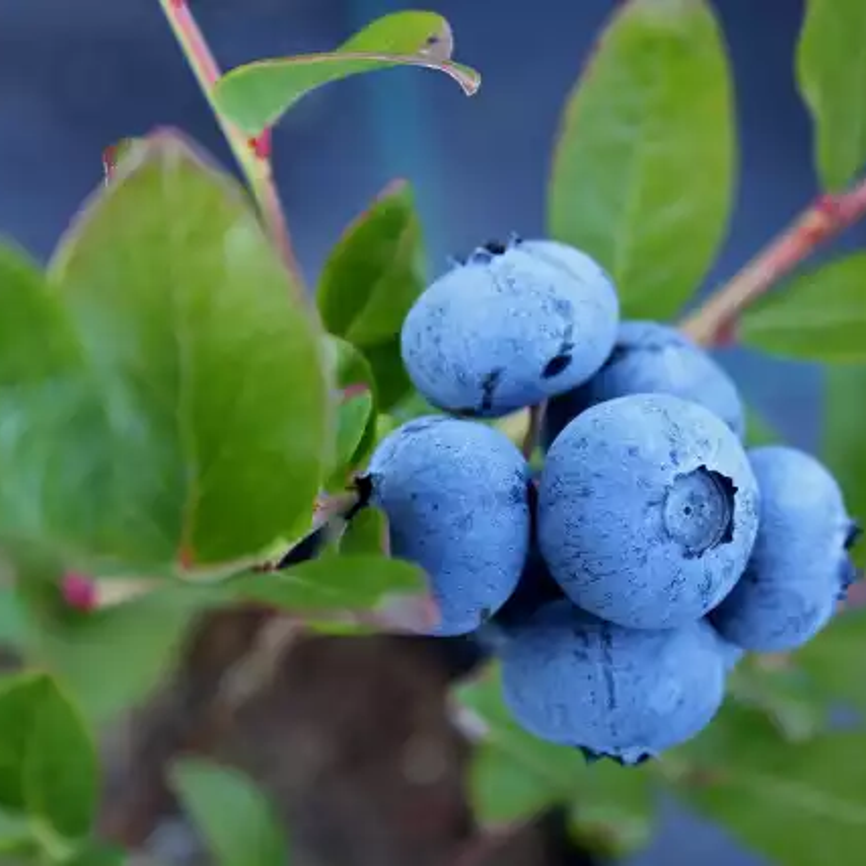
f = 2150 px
Input: depth of the blueberry at (645, 510)
1: 20.1 cm 2: 13.4 cm
Output: 2
Input: What width must the gripper clear to close on the cluster of blueberry at (599, 503)?
1: 2.1 cm 2: 1.3 cm 3: 3.2 cm
Output: 3
Input: The blueberry at (645, 510) — how wide is it in reality?
Output: 1.5 cm.
